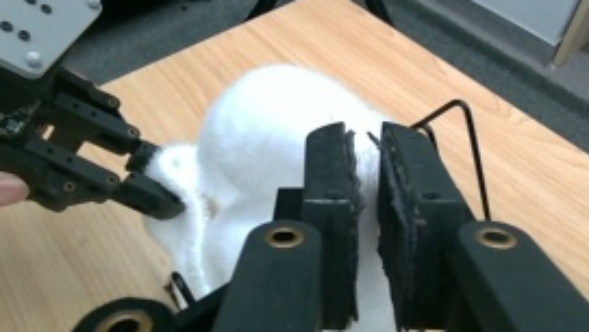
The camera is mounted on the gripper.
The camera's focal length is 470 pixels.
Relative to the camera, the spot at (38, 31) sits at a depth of 20.6 cm.
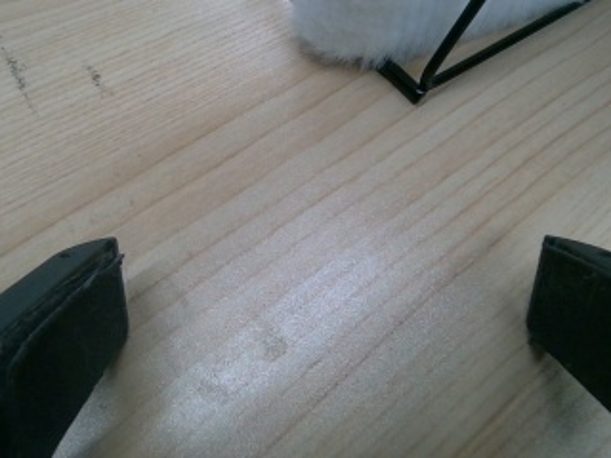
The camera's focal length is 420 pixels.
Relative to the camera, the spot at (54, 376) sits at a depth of 6.2 cm.
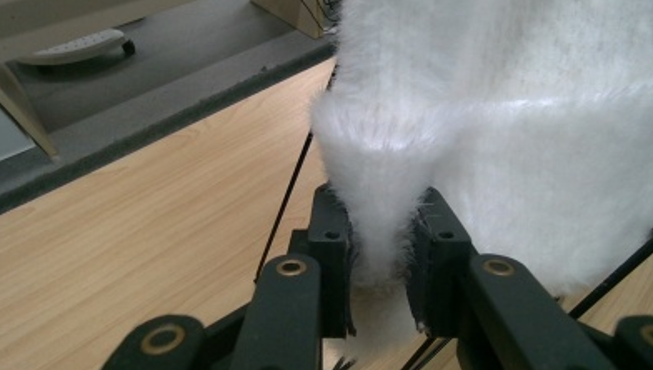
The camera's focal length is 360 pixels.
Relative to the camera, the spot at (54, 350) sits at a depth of 26.1 cm.
